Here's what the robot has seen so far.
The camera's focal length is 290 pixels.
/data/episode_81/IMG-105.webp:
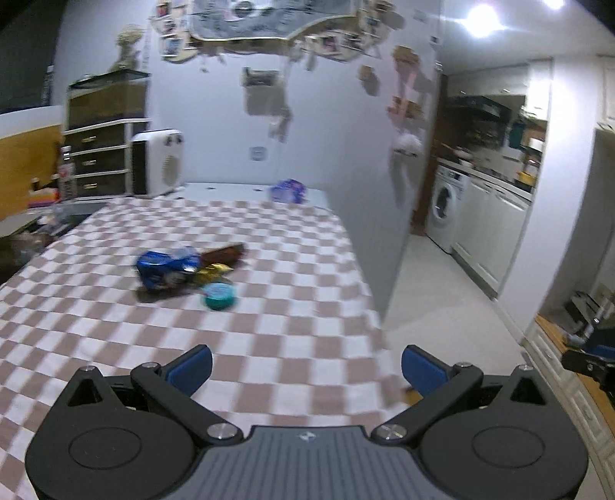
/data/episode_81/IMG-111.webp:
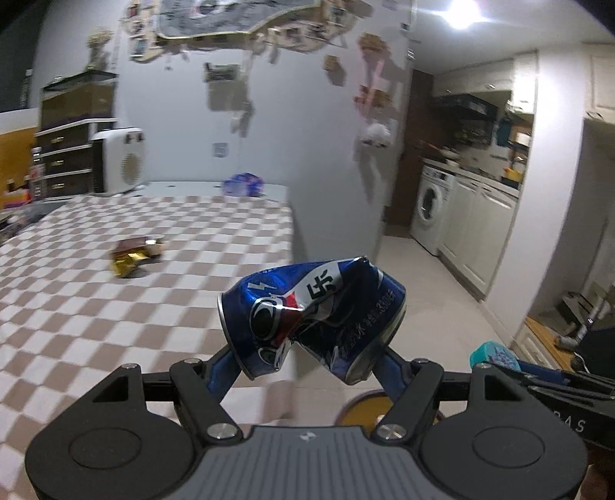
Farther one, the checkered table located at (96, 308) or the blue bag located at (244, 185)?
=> the blue bag
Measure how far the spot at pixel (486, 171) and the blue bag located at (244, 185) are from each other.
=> 104.0 in
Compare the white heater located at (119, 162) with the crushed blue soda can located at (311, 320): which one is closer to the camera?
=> the crushed blue soda can
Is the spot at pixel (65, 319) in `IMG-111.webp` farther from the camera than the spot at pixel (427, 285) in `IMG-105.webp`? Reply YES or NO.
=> NO
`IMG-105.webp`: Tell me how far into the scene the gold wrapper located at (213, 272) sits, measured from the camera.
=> 17.2 in
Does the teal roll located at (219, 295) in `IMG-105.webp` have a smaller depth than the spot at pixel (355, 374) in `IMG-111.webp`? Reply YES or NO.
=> NO
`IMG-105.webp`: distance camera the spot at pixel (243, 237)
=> 24.0 in
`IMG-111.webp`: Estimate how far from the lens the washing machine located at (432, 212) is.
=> 101.3 in
